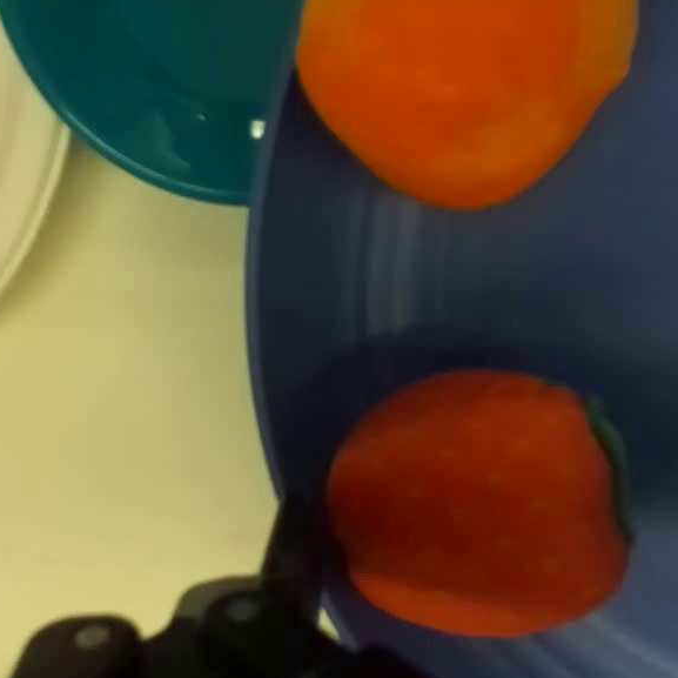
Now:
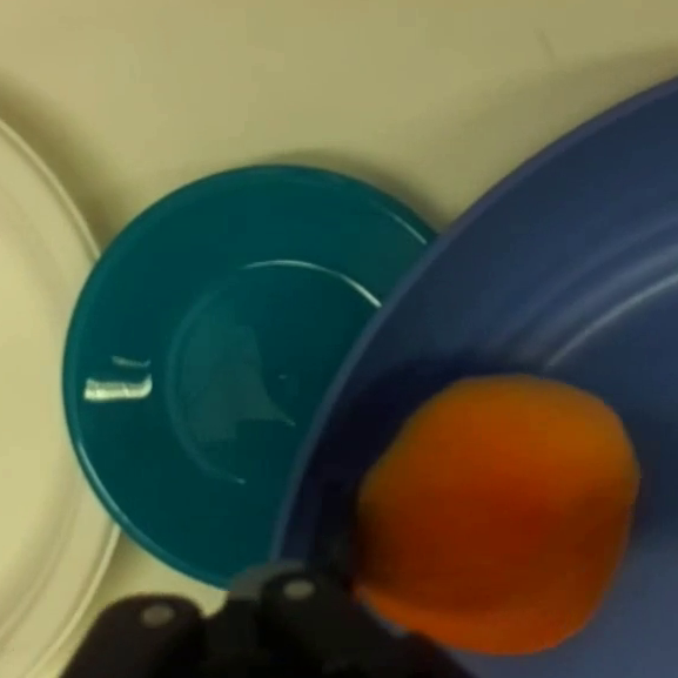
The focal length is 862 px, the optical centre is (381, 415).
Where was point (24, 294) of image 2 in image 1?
out of view
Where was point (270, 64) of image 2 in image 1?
out of view
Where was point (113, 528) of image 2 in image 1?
[62, 132]
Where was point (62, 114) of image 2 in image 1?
out of view
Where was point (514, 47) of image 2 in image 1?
out of view
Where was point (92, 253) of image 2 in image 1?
out of view
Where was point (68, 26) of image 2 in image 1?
out of view
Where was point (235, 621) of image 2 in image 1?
on the gripper
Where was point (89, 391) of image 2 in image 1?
out of view
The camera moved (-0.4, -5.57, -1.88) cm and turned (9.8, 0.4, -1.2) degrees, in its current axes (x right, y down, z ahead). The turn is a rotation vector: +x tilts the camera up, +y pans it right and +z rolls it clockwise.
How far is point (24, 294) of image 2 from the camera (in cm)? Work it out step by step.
Match in image 1: out of view, so can't triangulate
Depth ≈ 21.9 cm
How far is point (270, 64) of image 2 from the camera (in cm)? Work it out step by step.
Match in image 1: out of view, so can't triangulate
Depth ≈ 21.2 cm
